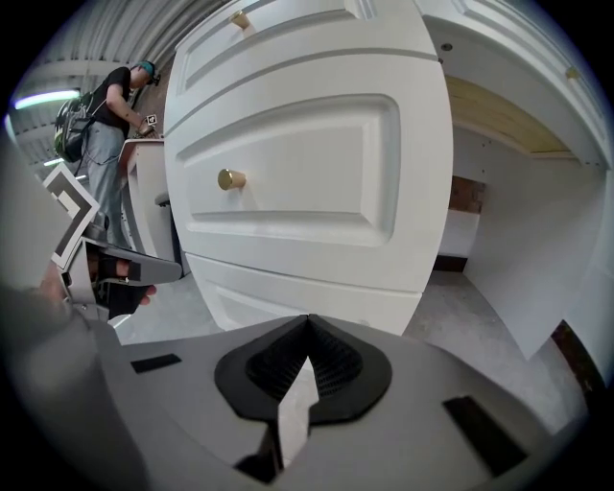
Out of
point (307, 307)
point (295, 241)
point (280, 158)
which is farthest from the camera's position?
point (307, 307)

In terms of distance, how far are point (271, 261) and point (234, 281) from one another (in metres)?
0.09

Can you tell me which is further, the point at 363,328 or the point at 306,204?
the point at 306,204

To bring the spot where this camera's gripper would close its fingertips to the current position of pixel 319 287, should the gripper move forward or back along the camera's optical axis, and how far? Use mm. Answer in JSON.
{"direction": "forward", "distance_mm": 50}

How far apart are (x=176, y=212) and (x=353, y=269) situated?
0.30m

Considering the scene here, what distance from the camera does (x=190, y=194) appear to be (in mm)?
173

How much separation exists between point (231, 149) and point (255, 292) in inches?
7.24

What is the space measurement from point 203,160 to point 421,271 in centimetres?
27.2

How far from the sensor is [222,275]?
0.694ft

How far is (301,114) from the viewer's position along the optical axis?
0.325ft

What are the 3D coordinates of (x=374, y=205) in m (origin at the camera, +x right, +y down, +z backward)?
(0.055, -0.032, -0.111)

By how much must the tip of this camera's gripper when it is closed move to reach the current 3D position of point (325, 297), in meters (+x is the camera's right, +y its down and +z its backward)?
(0.028, 0.008, -0.053)

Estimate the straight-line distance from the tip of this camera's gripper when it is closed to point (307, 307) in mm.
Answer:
74

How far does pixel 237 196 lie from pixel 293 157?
0.247 ft

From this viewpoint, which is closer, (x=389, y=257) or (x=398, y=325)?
(x=389, y=257)

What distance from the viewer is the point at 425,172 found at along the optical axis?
8.6 centimetres

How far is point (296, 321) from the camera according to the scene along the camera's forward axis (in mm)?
94

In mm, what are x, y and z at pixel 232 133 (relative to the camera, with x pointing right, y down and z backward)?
(-80, -119, -123)

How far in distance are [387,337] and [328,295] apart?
0.299ft

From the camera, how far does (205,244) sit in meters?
0.20

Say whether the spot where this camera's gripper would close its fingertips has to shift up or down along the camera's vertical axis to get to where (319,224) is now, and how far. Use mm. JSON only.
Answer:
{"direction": "up", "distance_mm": 72}

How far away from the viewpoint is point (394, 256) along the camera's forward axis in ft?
0.38

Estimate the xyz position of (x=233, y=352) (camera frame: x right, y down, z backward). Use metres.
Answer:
(-0.035, 0.052, -0.056)

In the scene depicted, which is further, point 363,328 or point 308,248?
point 308,248

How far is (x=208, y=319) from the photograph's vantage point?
1.390 ft

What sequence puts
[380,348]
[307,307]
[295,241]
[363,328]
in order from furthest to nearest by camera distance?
[307,307], [295,241], [363,328], [380,348]

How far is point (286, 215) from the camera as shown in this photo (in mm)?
140
